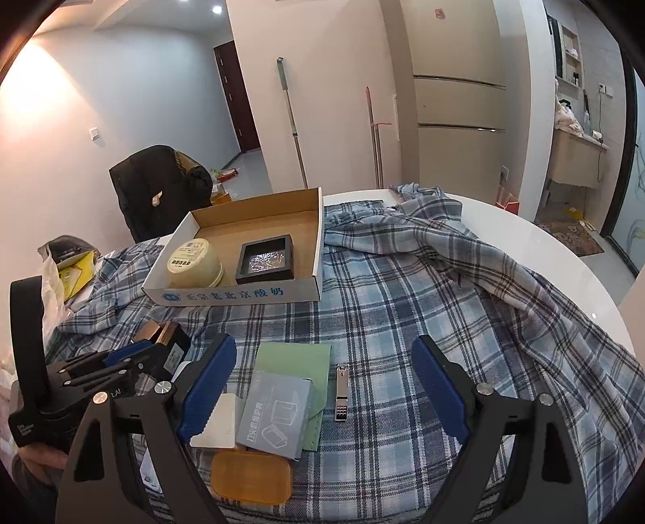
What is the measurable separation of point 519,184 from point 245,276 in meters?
1.701

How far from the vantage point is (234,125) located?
360.5 centimetres

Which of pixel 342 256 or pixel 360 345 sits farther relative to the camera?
pixel 342 256

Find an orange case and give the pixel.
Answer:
[252,477]

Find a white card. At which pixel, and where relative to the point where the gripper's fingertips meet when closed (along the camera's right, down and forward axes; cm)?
(217, 423), offset (-8.3, 8.5, 2.6)

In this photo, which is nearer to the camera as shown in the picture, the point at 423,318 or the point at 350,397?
the point at 350,397

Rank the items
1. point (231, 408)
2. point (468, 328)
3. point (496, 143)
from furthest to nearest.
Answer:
point (496, 143)
point (468, 328)
point (231, 408)

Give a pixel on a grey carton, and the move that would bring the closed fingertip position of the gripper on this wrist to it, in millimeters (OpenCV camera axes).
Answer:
[277,414], offset (-32, 68, 25)

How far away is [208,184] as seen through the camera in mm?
1322

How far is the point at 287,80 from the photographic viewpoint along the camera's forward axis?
47.51 inches

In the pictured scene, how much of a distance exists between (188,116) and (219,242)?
3.168m

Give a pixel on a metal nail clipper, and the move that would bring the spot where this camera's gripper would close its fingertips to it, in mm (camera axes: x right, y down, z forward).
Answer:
(342, 393), offset (15, 62, 50)

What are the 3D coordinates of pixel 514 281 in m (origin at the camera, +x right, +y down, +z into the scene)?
(0.186, 0.012, 0.187)

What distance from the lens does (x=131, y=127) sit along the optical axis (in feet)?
4.898

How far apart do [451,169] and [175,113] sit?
2.920m

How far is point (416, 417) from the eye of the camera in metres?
0.157

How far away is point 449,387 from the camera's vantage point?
72mm

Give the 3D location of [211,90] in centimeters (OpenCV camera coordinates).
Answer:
(-169.8, -276.3, 282.1)

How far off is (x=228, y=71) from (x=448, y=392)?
15.272 feet

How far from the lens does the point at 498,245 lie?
28.4 centimetres

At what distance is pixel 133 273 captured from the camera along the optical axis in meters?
0.336

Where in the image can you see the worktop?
(564, 258)

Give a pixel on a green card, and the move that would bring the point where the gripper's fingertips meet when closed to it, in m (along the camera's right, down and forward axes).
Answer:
[294, 354], offset (-0.025, 0.039, 0.082)
